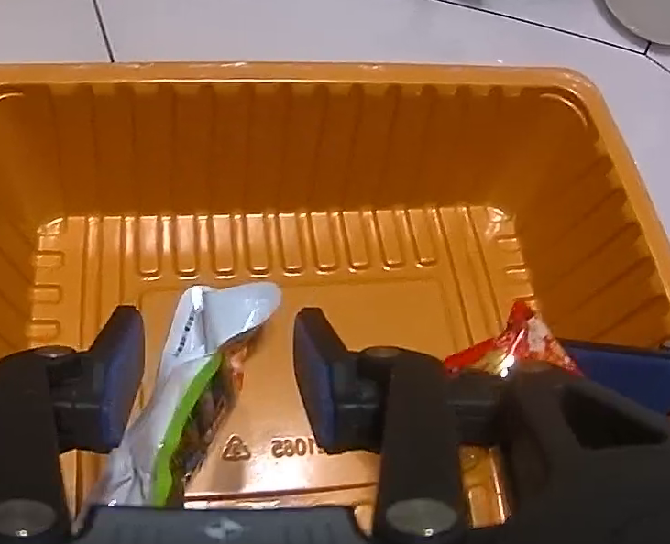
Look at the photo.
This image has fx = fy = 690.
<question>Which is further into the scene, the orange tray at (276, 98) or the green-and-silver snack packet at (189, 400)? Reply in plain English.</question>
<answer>Of the two, the orange tray at (276, 98) and the green-and-silver snack packet at (189, 400), the farther is the orange tray.</answer>
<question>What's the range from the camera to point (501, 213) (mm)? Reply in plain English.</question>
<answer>Measured from the camera, point (501, 213) is 321 millimetres away.</answer>
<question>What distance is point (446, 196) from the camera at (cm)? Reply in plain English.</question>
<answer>The distance from the camera to point (446, 196) is 31.4 centimetres.</answer>
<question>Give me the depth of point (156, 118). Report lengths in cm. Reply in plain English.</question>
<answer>Point (156, 118) appears at a camera distance of 24.9 centimetres.</answer>
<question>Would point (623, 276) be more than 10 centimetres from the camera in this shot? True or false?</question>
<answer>true</answer>
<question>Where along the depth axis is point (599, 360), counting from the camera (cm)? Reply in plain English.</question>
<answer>The depth of point (599, 360) is 18.9 centimetres.</answer>
